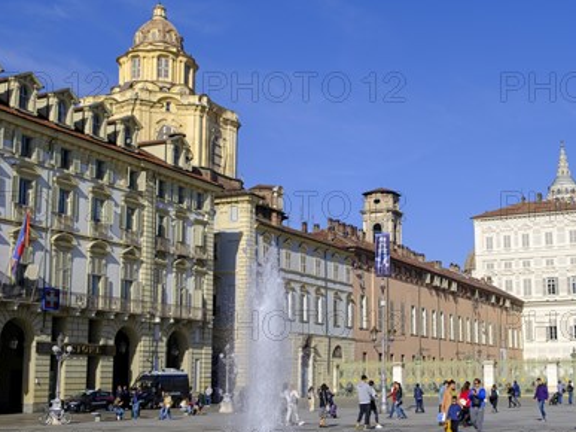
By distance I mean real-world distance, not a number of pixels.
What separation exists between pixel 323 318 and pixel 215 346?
11.5m

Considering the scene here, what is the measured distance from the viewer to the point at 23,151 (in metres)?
42.8

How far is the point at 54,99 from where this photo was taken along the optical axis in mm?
45578

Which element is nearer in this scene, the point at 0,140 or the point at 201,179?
the point at 0,140

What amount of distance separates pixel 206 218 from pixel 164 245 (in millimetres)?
4989

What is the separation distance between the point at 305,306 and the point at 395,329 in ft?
46.8

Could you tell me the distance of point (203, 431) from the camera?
2798 cm

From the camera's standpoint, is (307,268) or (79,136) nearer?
(79,136)

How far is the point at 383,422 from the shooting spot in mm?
33496

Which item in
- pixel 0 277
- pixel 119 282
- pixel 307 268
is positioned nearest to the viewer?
pixel 0 277

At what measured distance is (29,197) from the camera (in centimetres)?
4273

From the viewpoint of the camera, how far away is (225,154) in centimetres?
7768

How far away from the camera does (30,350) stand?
4278 centimetres

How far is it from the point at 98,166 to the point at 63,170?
3050 millimetres

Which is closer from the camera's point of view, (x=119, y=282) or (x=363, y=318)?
(x=119, y=282)

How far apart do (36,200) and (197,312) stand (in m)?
14.1

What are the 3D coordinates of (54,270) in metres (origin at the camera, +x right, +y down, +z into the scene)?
(-11.49, 2.70, 43.80)

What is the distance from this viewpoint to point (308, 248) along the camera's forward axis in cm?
6607

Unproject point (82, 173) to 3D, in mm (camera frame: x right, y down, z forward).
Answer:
(-10649, -2187, 46299)

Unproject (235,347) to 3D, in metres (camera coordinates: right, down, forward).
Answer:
(-3.45, 8.76, 58.01)

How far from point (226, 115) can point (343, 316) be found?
20.9 metres

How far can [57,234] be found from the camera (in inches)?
1732

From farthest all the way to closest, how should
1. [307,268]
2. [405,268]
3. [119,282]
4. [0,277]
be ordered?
[405,268], [307,268], [119,282], [0,277]
